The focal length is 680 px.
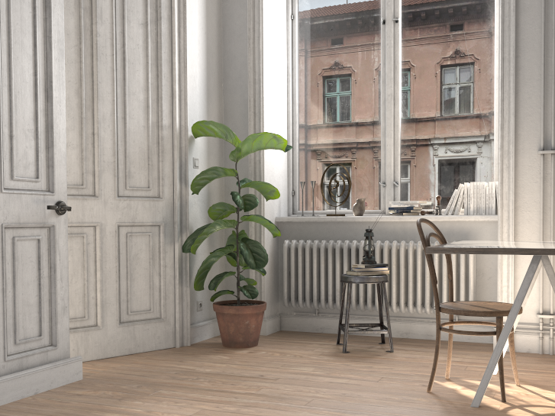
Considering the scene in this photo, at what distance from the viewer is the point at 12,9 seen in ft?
11.8

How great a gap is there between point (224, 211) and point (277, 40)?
1.57m

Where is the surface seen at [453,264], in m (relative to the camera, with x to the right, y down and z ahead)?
(1.27, 0.41, 4.84)

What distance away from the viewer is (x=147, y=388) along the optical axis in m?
3.66

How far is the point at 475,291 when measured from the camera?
16.0ft

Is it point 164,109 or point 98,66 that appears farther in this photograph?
point 164,109

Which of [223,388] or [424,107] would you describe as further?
[424,107]

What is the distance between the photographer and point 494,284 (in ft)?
16.1

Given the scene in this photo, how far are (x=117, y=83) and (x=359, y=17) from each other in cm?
213

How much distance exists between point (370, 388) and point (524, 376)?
0.95m

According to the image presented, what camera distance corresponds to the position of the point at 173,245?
486cm

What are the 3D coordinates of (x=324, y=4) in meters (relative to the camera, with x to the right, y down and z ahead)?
(0.39, -1.69, 5.74)

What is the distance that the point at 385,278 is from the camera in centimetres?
468

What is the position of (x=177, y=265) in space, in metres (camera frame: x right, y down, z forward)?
(-0.72, 0.41, 4.86)

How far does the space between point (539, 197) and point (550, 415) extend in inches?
73.7

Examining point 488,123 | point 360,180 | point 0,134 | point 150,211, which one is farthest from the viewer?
point 360,180

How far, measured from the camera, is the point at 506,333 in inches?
124

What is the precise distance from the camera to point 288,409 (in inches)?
126

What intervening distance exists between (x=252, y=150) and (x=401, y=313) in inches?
66.8

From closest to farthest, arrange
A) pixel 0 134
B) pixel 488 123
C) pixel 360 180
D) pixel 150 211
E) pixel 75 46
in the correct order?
pixel 0 134
pixel 75 46
pixel 150 211
pixel 488 123
pixel 360 180

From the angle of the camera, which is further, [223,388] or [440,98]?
[440,98]

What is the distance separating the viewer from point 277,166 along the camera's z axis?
561 centimetres

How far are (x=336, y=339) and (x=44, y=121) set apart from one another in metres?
2.64
